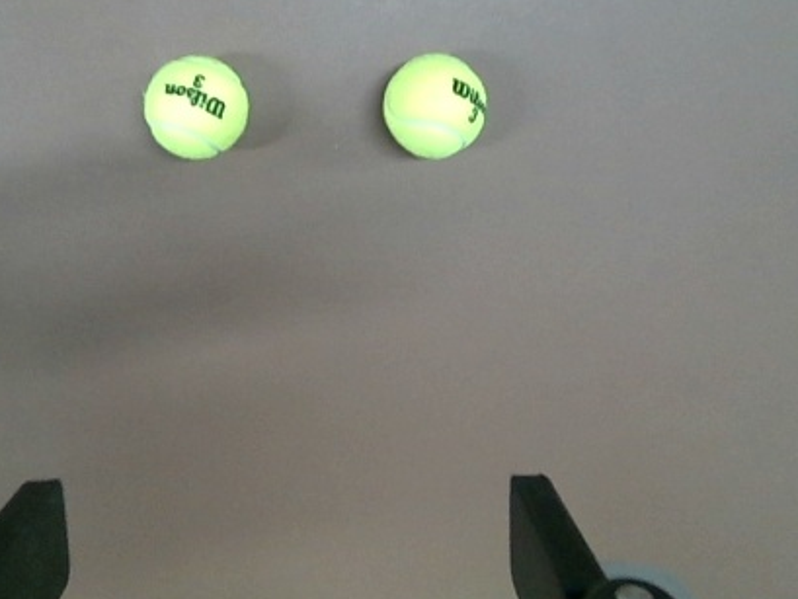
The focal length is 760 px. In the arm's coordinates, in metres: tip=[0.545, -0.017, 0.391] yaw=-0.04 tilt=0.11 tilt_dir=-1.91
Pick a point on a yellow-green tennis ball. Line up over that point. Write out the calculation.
Yellow-green tennis ball: at (436, 96)
Spot straight below the gripper: (335, 176)
Gap right in the picture ≈ 0.066 m
Gap up in the picture ≈ 0.062 m
Picture right, in the arm's axes = (cos(yaw), sin(yaw)) = (cos(-0.04), sin(-0.04)) = (0.999, -0.040)
Picture up, in the arm's axes = (-sin(yaw), cos(yaw)) = (0.040, 0.999)
Move = gap right × picture right + gap up × picture up = 0.066 × (0.999, -0.040) + 0.062 × (0.040, 0.999) = (0.068, 0.059) m
New position = tip + move = (0.545, -0.017) + (0.068, 0.059) = (0.613, 0.042) m
Distance to move = √(0.068² + 0.059²) = 0.090 m
Lined up before moving (within 0.02 m)? 0.090 ≥ 0.02, so no
